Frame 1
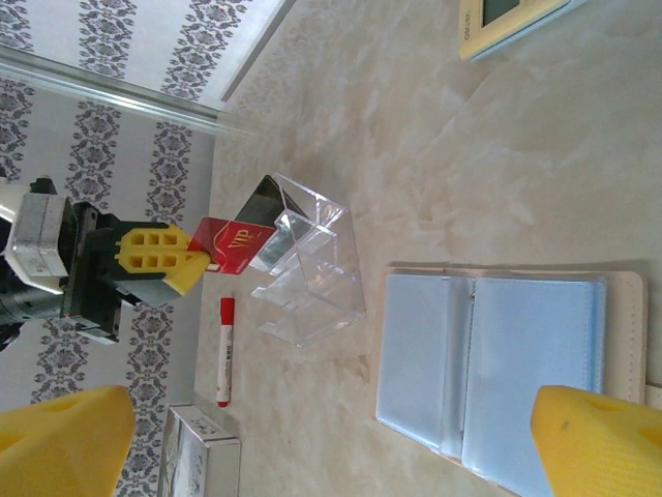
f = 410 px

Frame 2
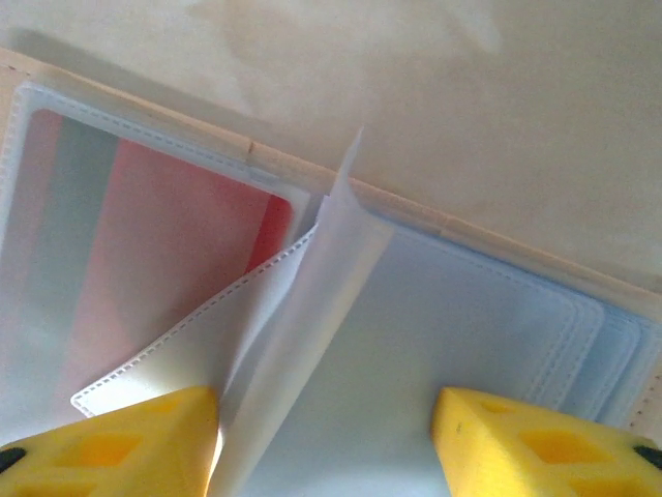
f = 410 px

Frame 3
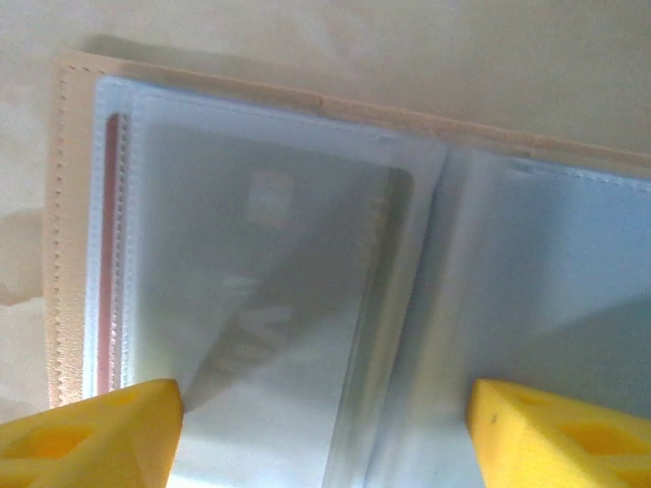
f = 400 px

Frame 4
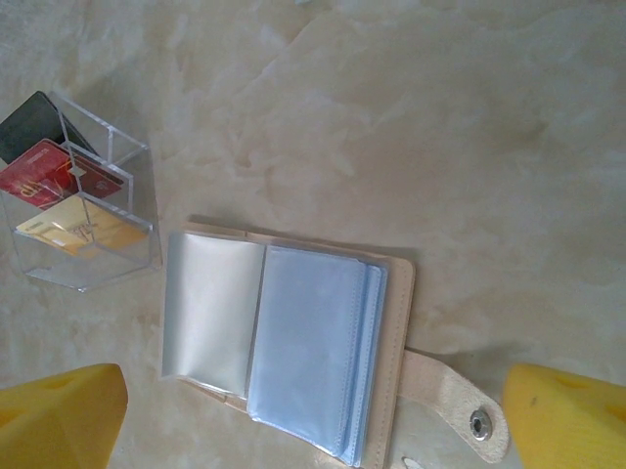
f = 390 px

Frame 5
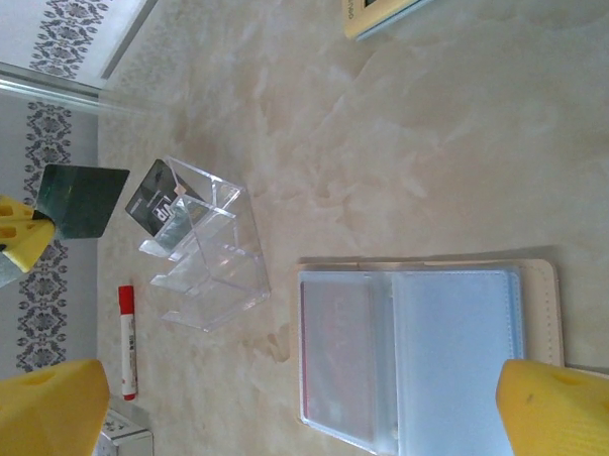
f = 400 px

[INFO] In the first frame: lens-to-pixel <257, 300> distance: 49.8 centimetres
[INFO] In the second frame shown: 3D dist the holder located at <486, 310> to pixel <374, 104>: 4.9 centimetres
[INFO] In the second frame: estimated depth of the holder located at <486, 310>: 8.5 centimetres
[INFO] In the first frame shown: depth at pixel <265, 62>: 58.2 centimetres
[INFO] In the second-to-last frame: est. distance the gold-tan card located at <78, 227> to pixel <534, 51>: 27.9 centimetres
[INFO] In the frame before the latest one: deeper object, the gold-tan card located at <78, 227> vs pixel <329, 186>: the gold-tan card located at <78, 227>
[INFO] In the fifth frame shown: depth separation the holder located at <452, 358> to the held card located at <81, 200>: 10.4 centimetres
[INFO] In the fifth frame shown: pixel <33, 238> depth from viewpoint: 27.7 centimetres
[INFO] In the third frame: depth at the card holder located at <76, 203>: 9.8 centimetres
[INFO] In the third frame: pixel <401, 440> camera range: 9.2 centimetres
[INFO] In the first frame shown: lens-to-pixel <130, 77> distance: 73.3 centimetres
